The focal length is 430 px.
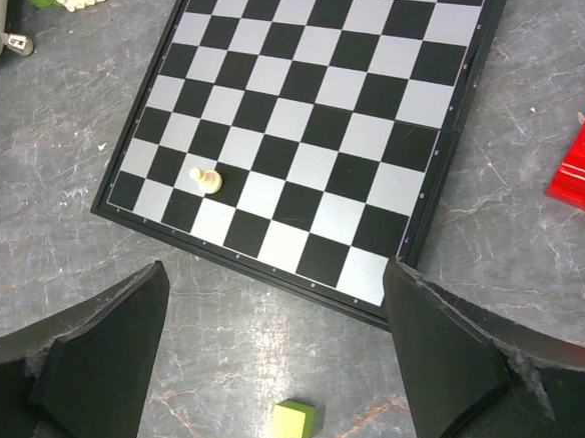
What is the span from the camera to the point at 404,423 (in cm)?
31.7

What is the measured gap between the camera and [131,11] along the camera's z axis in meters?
0.504

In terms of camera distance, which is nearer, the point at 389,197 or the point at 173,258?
the point at 389,197

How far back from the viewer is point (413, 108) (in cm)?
34.5

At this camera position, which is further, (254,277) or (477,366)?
(254,277)

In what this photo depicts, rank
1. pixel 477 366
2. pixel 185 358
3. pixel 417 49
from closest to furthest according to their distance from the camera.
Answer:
pixel 477 366 → pixel 417 49 → pixel 185 358

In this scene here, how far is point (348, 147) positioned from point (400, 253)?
0.096 m

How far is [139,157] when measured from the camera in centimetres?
42.6

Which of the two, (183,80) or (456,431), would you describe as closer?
(456,431)

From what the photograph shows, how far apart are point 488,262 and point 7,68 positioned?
619 millimetres

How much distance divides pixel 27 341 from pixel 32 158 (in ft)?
1.677

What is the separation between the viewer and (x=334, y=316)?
1.150 ft

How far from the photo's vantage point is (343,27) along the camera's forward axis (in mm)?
382

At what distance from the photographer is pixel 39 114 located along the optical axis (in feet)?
1.706

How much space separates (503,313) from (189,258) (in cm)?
26.7

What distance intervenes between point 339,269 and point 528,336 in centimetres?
25.4

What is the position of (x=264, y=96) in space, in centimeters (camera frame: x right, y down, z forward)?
(-2.5, -11.1, 39.3)

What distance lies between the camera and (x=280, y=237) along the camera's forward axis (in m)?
0.358

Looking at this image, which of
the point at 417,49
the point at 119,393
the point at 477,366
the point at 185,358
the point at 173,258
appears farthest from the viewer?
the point at 173,258

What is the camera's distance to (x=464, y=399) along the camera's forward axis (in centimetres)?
8.6

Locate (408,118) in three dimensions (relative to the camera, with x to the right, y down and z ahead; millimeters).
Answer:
(91, -79, 345)

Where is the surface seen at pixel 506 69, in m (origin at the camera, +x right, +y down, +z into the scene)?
(0.170, -0.119, 0.349)

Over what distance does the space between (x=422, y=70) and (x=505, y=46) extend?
71 millimetres
